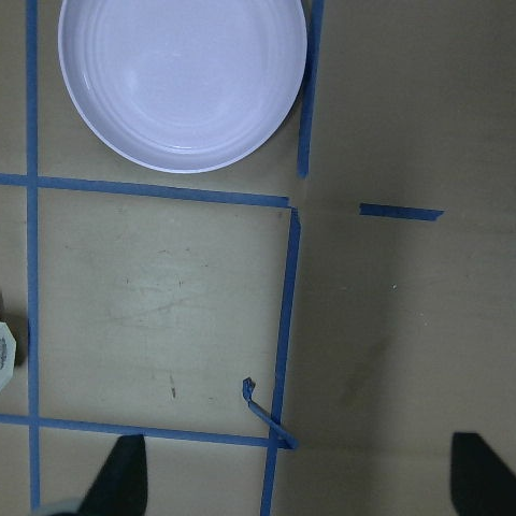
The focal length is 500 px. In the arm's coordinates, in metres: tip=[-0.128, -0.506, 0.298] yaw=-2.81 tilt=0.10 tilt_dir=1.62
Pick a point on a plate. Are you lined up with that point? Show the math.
Plate: pixel (185, 85)
Where the gripper would land: (285, 255)
Offset right in the image: about -0.085 m
Offset up in the image: about 0.149 m
Image right, in the arm's axes = (cos(yaw), sin(yaw)) = (cos(-2.81), sin(-2.81)) = (-0.946, -0.326)
Image up, in the arm's axes = (-sin(yaw), cos(yaw)) = (0.326, -0.946)
Move = offset right * image right + offset up * image up = -0.085 * (-0.946, -0.326) + 0.149 * (0.326, -0.946) = (0.129, -0.113) m
Goal = tip + move = (-0.128, -0.506) + (0.129, -0.113) = (0.001, -0.619) m
Distance to move = sqrt(0.129^2 + (-0.113)^2) = 0.171 m
Lined up (within 0.02 m)? 0.171 >= 0.02, so no
